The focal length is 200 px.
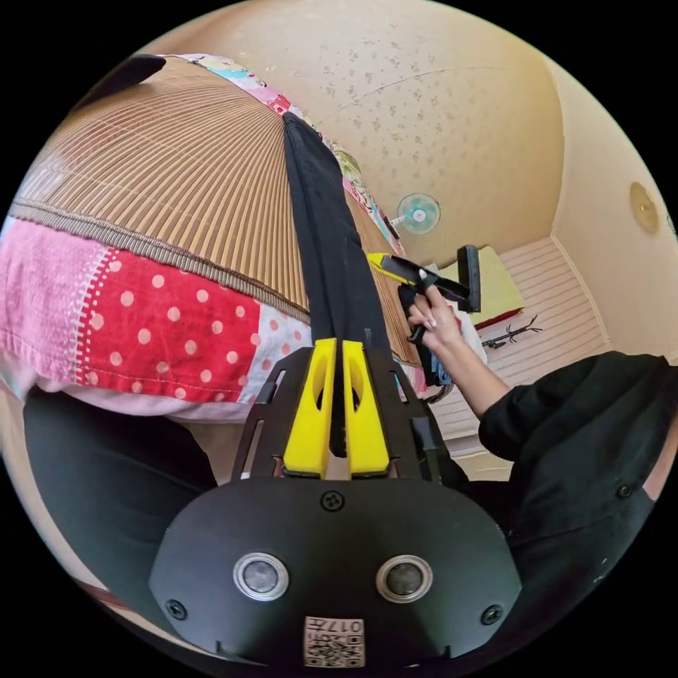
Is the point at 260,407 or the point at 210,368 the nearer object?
the point at 260,407

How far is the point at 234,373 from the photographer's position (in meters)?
0.137

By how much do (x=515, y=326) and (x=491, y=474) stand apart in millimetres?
2094

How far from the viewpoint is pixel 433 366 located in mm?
666

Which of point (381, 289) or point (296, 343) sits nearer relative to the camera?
point (296, 343)

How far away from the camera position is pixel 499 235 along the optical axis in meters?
2.037

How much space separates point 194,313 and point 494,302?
289.9cm

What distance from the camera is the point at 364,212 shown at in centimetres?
88.6

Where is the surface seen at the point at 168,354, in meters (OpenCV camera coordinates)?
(-0.107, 0.004, 0.096)

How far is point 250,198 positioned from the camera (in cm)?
18.3

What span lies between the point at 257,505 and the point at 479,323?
2.816 m

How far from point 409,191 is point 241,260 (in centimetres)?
209.5

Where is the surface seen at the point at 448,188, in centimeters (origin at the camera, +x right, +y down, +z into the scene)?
(109.4, -159.9, 145.6)

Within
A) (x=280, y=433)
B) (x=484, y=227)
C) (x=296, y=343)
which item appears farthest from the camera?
(x=484, y=227)

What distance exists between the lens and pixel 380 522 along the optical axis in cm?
4.1

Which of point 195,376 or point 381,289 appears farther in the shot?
point 381,289

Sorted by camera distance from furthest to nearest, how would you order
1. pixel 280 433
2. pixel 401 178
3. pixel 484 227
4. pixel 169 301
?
pixel 484 227
pixel 401 178
pixel 169 301
pixel 280 433

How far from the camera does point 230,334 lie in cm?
13.1

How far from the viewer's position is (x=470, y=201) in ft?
5.191

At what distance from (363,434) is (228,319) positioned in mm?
119

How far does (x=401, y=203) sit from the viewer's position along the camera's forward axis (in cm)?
143.3

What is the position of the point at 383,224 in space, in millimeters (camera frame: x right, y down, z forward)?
(317, -912, 1310)

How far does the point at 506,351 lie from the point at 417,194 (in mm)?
2328
